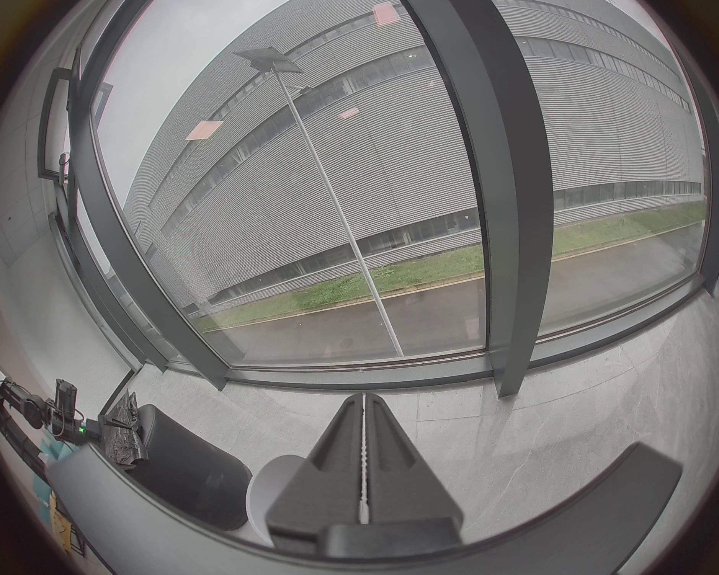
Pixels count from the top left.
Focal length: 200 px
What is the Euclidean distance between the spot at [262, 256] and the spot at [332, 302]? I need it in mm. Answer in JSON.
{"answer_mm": 259}
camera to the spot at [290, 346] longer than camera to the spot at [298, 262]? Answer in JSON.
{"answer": true}
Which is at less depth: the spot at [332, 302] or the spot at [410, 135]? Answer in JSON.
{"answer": "spot at [410, 135]"}
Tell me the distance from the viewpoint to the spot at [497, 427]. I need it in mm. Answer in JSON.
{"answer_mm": 408}
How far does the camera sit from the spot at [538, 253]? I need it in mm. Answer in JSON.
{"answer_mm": 247}
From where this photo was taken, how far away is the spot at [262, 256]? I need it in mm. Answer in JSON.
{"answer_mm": 559}
